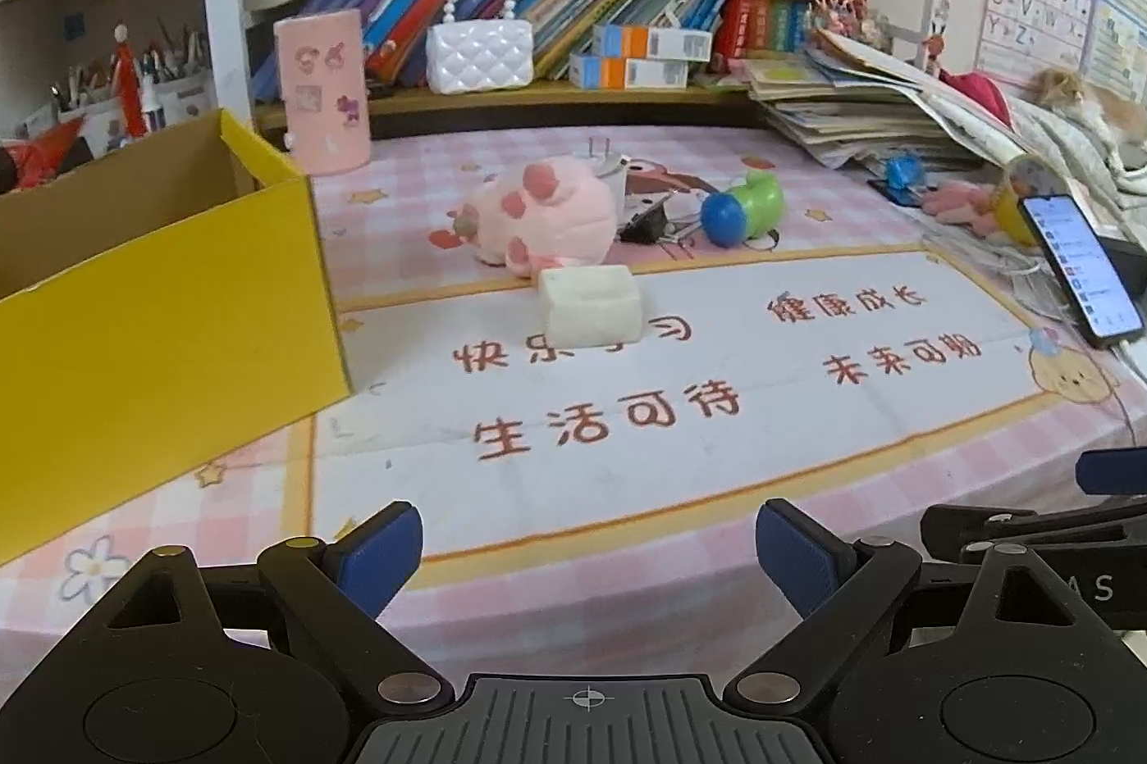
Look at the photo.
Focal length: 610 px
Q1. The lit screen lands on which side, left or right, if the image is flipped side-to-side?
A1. Left.

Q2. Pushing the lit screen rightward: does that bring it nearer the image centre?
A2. No.

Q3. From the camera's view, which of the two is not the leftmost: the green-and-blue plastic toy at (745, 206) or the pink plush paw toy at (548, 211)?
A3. The green-and-blue plastic toy.

